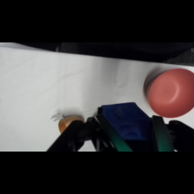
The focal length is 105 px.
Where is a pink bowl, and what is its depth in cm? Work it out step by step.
Location: (171, 92)
Edges: (169, 69), (169, 117)
Size in pixels = 117 - 69 = 48 px
Actual size ≈ 17.2 cm
Distance from the camera = focal length × actual size / size in pixels = 105 × 17.2 / 48 = 37.6 cm
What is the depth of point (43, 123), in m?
0.469
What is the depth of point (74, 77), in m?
0.417
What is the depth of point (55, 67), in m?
0.410
